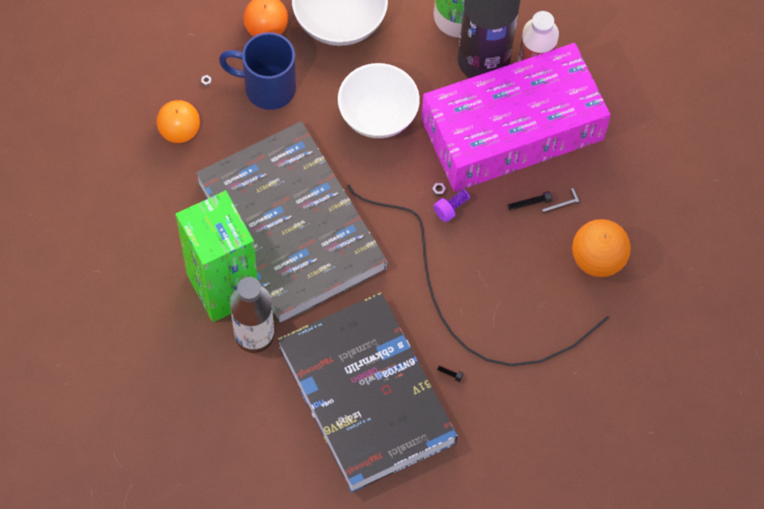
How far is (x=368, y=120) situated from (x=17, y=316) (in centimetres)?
56.3

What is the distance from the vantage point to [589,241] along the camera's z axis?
2574mm

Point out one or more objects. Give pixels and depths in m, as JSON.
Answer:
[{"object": "hex key", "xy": [563, 203], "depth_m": 2.664}]

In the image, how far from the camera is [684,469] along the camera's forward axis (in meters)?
2.520

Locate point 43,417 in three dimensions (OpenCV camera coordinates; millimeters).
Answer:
(-449, 216, 2530)

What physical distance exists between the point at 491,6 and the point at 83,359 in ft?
2.377

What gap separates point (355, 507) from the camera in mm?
2490

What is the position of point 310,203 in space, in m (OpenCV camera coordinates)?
(-0.098, -0.070, 2.626)

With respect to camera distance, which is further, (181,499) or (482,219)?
(482,219)

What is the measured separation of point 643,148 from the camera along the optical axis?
2708mm

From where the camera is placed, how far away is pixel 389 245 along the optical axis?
2.640 meters

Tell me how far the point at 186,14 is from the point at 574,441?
842 millimetres

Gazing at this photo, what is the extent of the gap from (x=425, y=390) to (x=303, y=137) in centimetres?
40.8

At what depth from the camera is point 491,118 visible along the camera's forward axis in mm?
2635

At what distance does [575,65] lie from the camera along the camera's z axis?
2.671 m

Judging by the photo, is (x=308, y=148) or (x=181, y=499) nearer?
(x=181, y=499)

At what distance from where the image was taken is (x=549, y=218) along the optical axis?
2.661 metres
